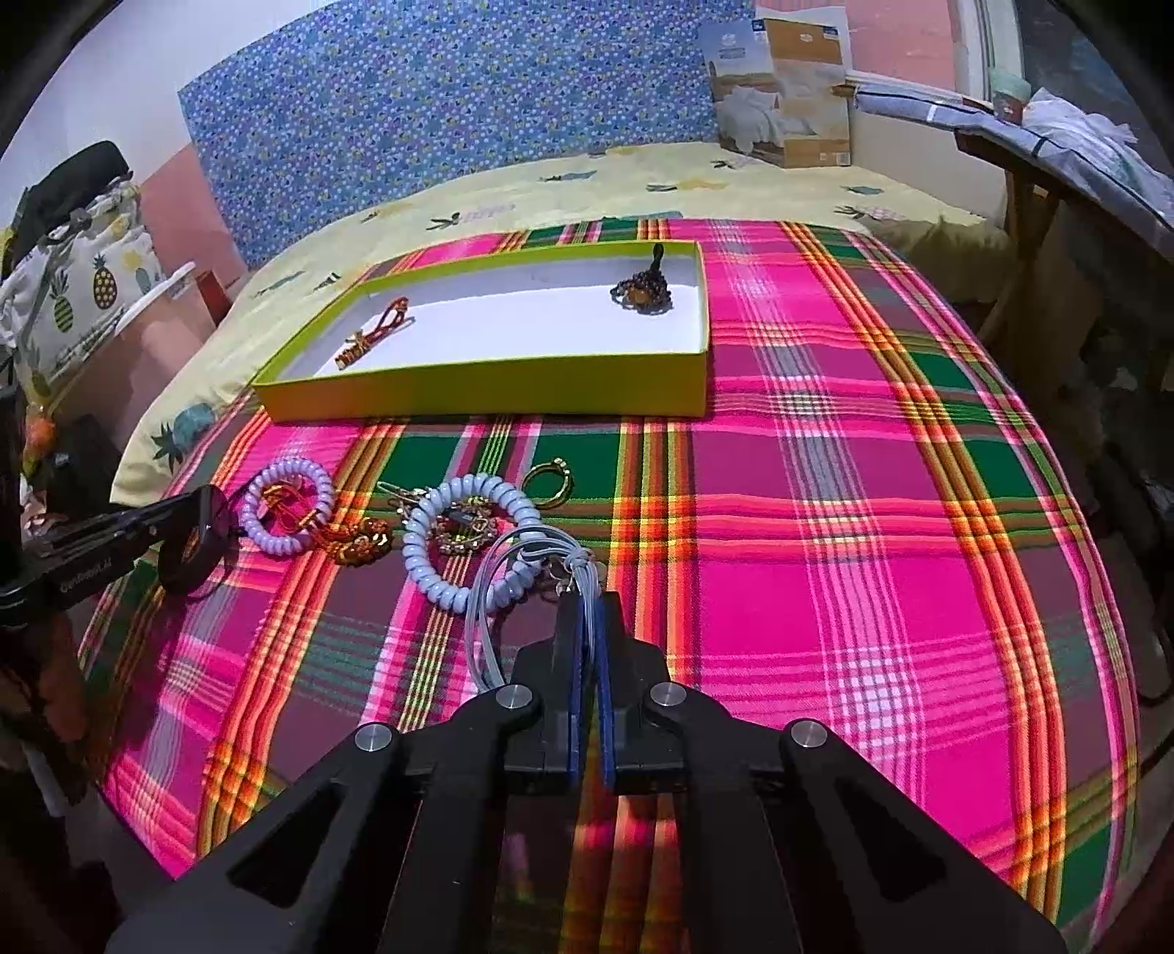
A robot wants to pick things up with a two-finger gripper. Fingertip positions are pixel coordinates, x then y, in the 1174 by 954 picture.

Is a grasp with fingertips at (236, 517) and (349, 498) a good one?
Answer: No

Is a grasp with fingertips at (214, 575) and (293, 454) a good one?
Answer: No

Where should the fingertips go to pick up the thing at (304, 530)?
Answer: [[247, 575], [323, 452]]

